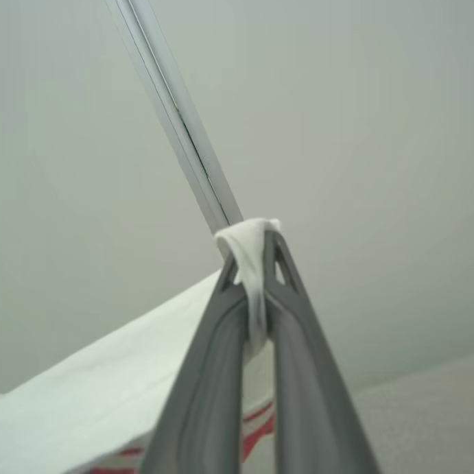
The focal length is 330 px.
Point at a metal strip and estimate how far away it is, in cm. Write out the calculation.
Position in the image: (169, 112)
Endpoints: (154, 107), (187, 92)
Apparent size = sqrt((187 - 154)^2 + (107 - 92)^2) = 36 px
Real size: about 6.3 cm
Depth = focal length * real size / apparent size = 330 * 6.3 / 36 = 57.8 cm
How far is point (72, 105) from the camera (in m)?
0.584
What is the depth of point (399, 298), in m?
0.629
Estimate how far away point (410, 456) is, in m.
0.320
